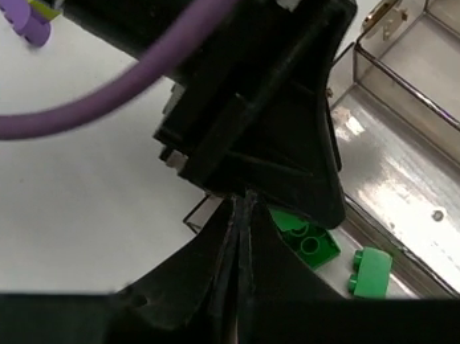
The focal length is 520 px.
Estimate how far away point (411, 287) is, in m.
0.350
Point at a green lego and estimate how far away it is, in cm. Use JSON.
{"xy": [367, 283], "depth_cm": 32.3}
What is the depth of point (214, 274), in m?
0.088
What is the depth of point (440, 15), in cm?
39.8
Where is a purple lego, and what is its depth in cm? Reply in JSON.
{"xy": [29, 23], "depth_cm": 42.8}
